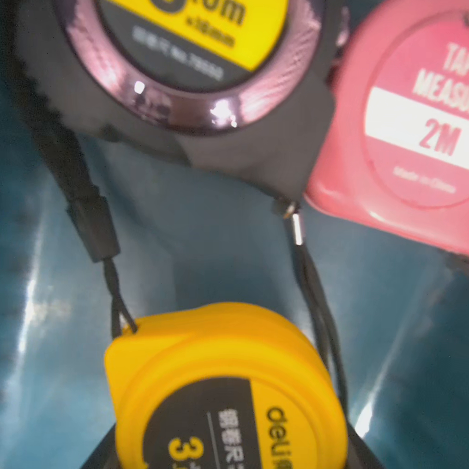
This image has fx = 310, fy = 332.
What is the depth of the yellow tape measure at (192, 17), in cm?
5.9
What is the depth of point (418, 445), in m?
0.108
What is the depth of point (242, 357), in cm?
6.4
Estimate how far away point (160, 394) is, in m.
0.066
